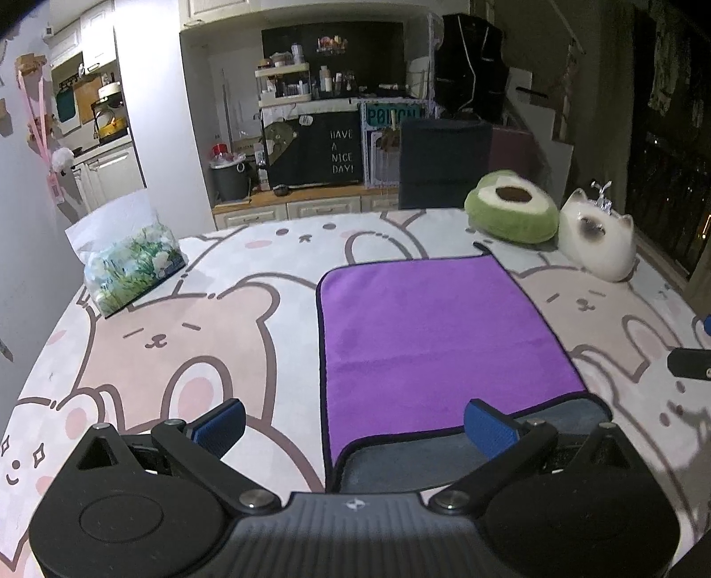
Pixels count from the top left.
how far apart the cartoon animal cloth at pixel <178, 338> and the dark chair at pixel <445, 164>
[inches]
44.8 inches
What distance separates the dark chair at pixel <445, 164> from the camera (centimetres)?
114.0 centimetres
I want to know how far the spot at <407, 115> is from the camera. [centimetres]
171.7 centimetres
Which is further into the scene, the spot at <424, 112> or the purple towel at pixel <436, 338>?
the spot at <424, 112>
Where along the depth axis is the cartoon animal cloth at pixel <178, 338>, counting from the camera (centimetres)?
39.6 centimetres
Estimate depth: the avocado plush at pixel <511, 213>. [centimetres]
48.8 centimetres
